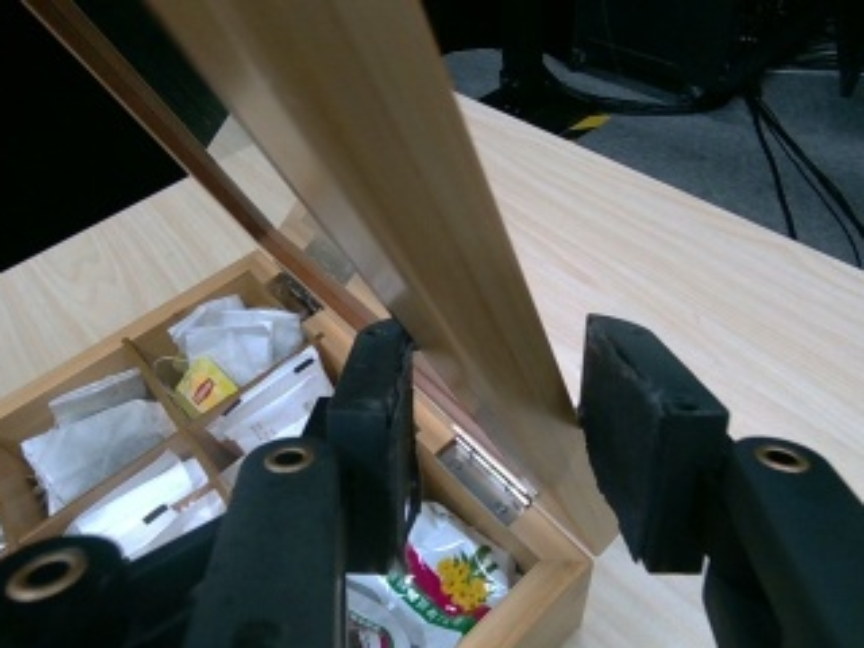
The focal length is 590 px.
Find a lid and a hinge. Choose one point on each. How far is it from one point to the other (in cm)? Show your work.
Lid: at (322, 74), depth ≈ 4.9 cm
Hinge: at (498, 490), depth ≈ 21.0 cm
Offset across the image ≈ 8.6 cm
Depth offset = 21.0 − 4.9 = 16.1 cm
Distance = √(offset across the image² + depth offset²) = √(8.6² + 16.1²) = 18.3 cm
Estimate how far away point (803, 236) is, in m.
1.262
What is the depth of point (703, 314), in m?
0.347
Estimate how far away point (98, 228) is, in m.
0.480
